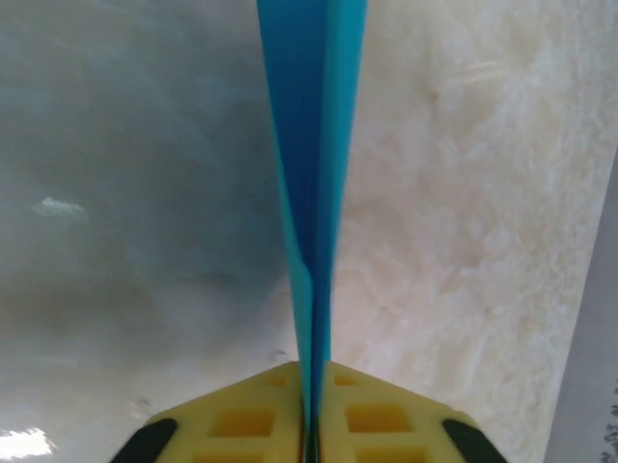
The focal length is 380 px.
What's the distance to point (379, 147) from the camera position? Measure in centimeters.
17.9 centimeters.
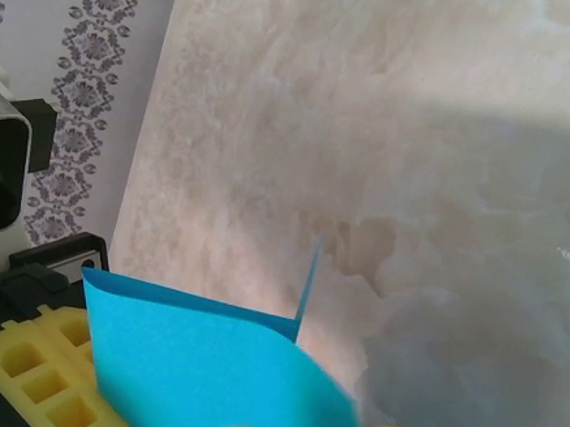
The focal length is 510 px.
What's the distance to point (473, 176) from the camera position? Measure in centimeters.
16.3 centimeters.
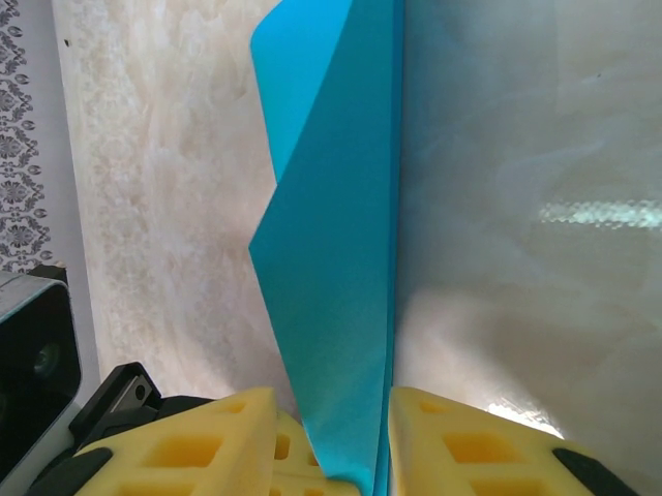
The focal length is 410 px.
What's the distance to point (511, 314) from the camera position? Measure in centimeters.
9.6 centimeters.
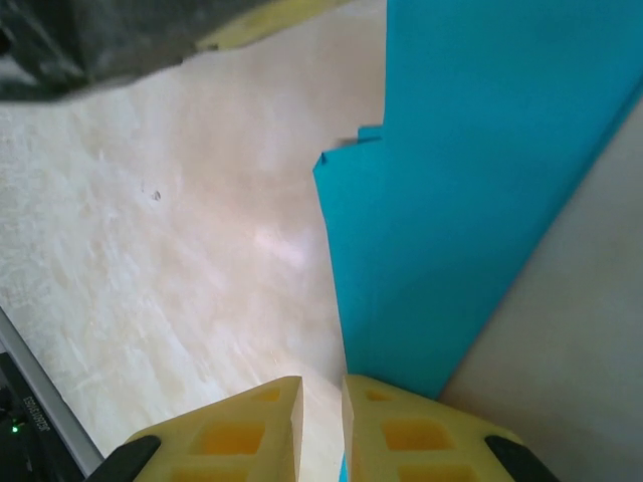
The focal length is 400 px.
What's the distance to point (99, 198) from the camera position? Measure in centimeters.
17.0 centimeters.
